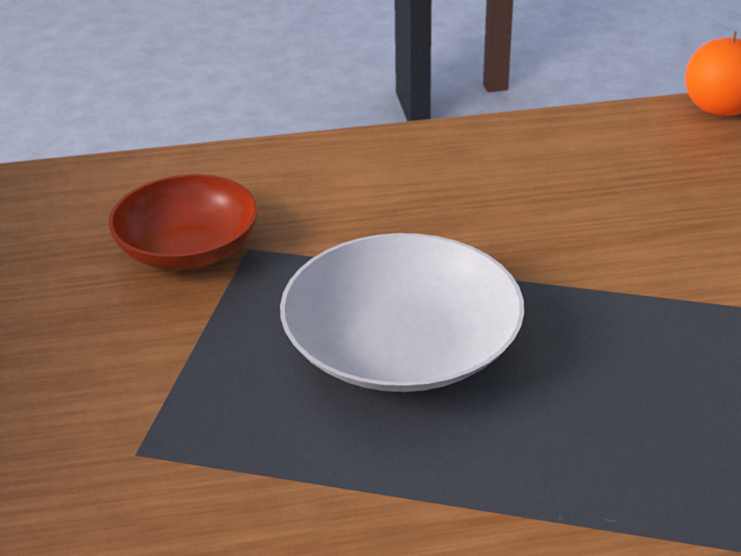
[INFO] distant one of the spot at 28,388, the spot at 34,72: the spot at 34,72
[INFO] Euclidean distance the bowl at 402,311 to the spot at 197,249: 174 millimeters
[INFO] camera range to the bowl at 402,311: 772 millimeters
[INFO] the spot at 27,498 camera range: 647 millimeters
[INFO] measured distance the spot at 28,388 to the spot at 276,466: 184 millimeters
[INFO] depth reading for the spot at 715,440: 670 millimeters
